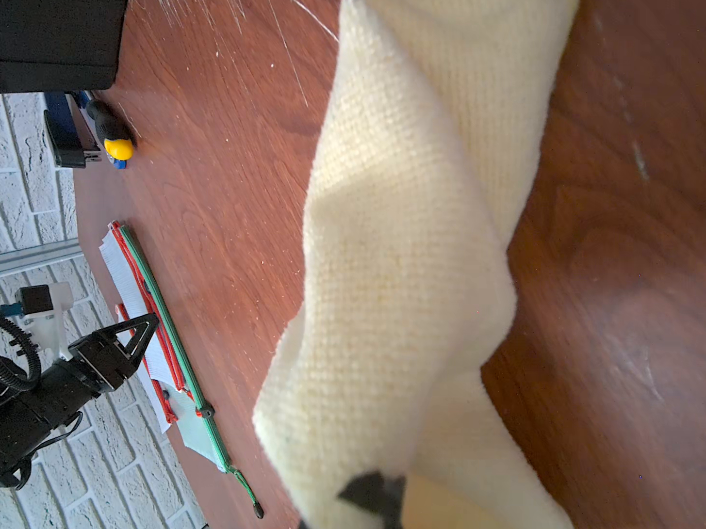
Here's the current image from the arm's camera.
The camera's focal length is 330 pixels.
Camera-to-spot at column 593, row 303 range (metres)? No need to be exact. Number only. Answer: 0.10
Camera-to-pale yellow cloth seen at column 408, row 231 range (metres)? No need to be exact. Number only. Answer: 0.07
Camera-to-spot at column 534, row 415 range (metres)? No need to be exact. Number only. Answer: 0.13
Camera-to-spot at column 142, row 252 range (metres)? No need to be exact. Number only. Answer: 0.43
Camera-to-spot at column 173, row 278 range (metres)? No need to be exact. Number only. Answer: 0.38
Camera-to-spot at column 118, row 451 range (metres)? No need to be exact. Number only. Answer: 0.74
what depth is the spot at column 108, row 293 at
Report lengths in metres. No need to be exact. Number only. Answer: 0.70
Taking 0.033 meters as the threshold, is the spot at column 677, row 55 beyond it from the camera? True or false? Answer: True.
